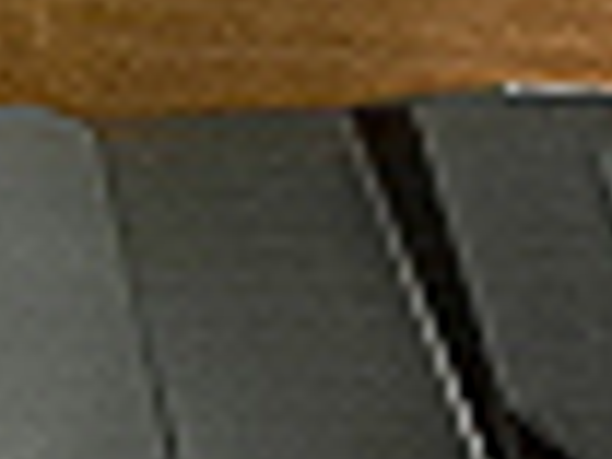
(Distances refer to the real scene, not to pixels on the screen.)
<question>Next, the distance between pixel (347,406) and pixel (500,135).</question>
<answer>18.7 cm</answer>
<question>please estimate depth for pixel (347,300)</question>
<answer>58.6 cm</answer>
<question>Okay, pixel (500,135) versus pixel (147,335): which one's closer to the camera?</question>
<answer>pixel (147,335)</answer>
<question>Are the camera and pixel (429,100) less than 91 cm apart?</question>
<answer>yes</answer>
